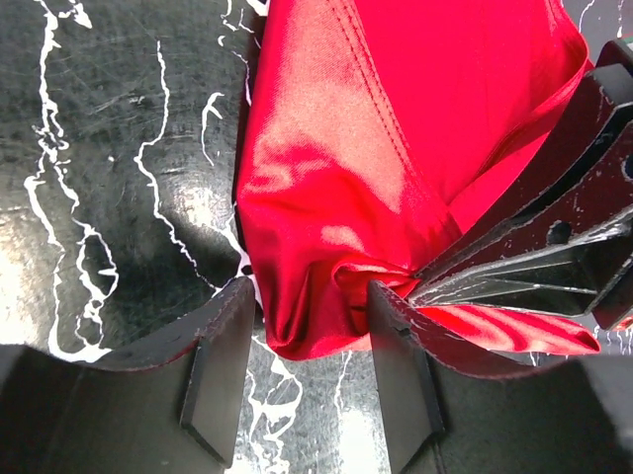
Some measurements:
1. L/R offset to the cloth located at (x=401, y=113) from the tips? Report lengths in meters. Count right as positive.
+0.042
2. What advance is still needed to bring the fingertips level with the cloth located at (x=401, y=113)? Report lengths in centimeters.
8.9
